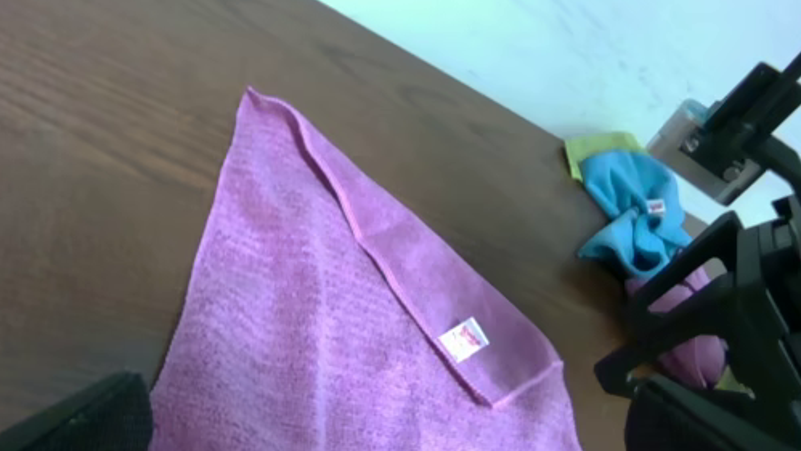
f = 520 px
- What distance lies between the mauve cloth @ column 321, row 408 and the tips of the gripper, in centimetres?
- 19.1 centimetres
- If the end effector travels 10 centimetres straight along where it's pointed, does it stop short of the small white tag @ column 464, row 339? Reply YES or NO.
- YES
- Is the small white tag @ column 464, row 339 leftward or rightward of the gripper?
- Right
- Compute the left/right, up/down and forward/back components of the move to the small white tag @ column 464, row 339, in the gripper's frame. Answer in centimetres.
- 5.7 centimetres to the right / 16.7 centimetres down / 22.3 centimetres forward
